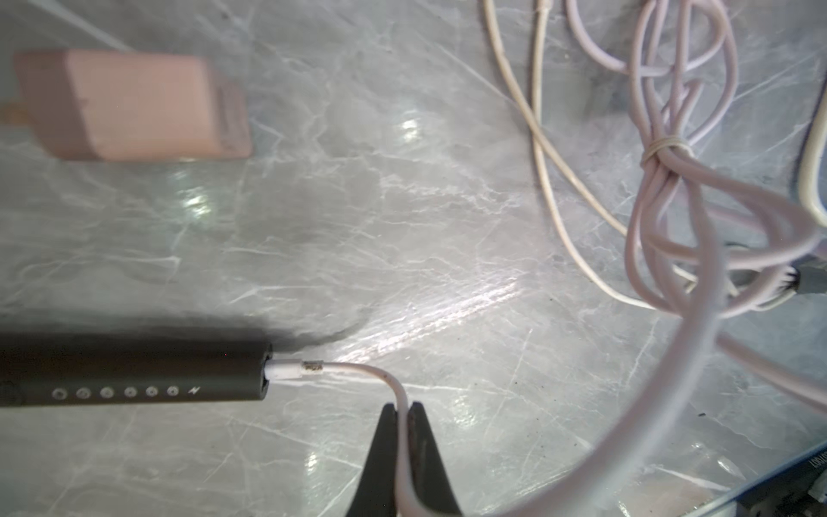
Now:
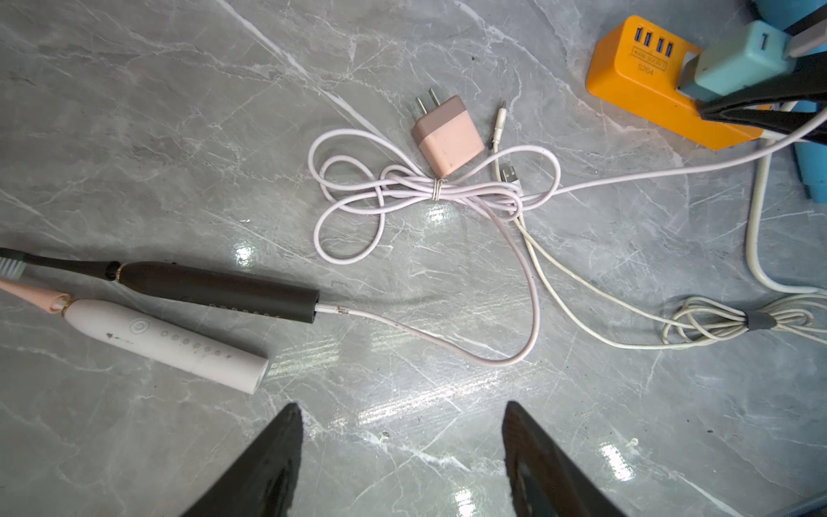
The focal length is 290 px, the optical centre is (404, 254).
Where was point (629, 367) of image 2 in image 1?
[604, 365]
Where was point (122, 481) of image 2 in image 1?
out of view
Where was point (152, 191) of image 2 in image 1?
out of view
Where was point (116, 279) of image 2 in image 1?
out of view
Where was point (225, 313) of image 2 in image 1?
out of view
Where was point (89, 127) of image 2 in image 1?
out of view
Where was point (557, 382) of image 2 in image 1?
[501, 404]
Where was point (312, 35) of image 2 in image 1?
out of view
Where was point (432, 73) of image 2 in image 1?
out of view
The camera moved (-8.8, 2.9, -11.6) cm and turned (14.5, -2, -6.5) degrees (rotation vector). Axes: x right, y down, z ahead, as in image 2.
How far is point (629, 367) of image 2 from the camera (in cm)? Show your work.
In image 1: (604, 365)
Lens distortion: small
With the camera's turn undone = (604, 365) rotated by (-14.5, 2, 6.5) degrees = (632, 494)
Parallax in y = 494 − 367 = 127 px
Pixels from centre = 494 − 254 = 240 px
Depth = (focal length × move down − pixels from centre × move ahead) ÷ parallax = (290 × 2.9 − 240 × (-11.6)) ÷ 127 = (841 − (-2784)) ÷ 127 = 3625 ÷ 127 = 28.5 cm
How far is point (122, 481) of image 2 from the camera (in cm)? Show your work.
In image 1: out of view, so can't triangulate
Estimated depth ≈ 22.2 cm
